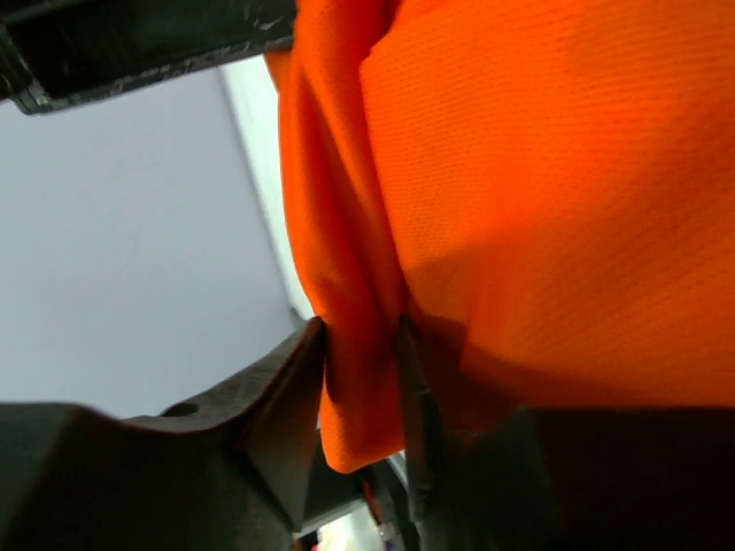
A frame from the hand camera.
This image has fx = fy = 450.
Is the fabric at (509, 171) found on the right side of the jaws from the camera's view?
=> Yep
Could you estimate how far the fabric is from the camera (cm)?
=> 8.1 cm
